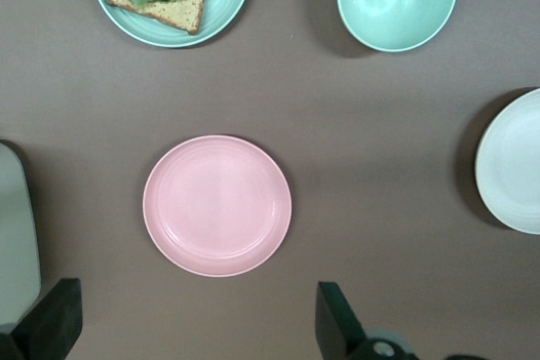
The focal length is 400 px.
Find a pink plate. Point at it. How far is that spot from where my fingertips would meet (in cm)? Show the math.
Where the fingertips would meet: at (200, 303), depth: about 16.4 cm
Pink plate: at (218, 205), depth: about 55.2 cm
Forward = object depth - fingertip depth = 55.2 - 16.4 = 38.8 cm
Right of the fingertips: about 0.1 cm
Down from the fingertips: about 1.0 cm
Total distance = sqrt(forward^2 + right^2 + down^2) = sqrt(38.8^2 + 0.1^2 + 1.0^2) = 38.8 cm
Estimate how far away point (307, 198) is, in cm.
54.8
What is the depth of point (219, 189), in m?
0.547
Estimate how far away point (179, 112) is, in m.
0.531
